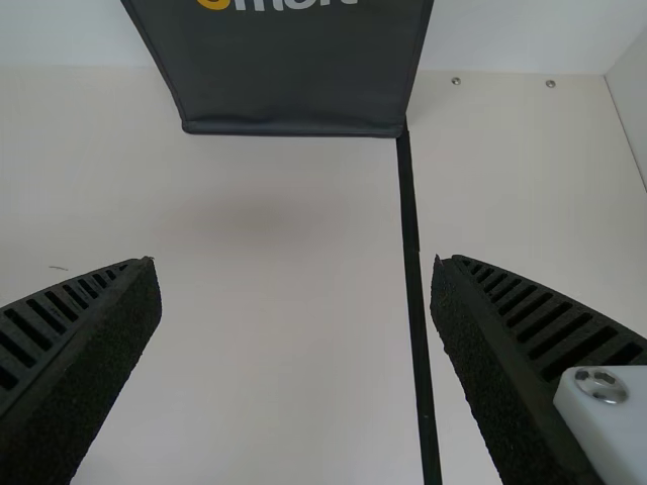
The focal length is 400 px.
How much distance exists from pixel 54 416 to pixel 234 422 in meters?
0.362

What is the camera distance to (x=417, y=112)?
552 millimetres

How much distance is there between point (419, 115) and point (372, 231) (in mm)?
193

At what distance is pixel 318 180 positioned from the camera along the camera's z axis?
19.93 inches

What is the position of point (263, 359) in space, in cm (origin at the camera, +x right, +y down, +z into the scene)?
(-6.4, 12.3, 41.7)

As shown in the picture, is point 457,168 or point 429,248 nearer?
point 429,248

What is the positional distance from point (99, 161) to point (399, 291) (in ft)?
1.373

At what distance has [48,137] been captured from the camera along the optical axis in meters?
0.532

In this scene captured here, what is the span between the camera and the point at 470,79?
0.578 m

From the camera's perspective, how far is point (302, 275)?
1.493 feet

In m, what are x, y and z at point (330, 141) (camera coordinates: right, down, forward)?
(0.008, -0.134, 0.530)

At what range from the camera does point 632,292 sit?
0.449 metres

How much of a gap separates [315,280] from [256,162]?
0.179 meters

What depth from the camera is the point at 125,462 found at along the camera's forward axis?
378 mm

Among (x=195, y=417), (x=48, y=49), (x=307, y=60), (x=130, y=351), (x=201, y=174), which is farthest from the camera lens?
(x=48, y=49)

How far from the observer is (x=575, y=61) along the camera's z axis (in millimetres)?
557

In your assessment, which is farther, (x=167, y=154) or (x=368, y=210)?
(x=167, y=154)

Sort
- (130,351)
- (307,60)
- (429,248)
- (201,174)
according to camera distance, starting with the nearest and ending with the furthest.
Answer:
(130,351)
(307,60)
(429,248)
(201,174)

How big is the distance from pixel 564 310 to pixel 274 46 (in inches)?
16.17

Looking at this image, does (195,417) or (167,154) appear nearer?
(195,417)

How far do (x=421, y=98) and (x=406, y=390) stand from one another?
1.290 ft

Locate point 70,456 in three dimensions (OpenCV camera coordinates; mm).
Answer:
(-45, 38, 70)

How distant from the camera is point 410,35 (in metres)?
0.405
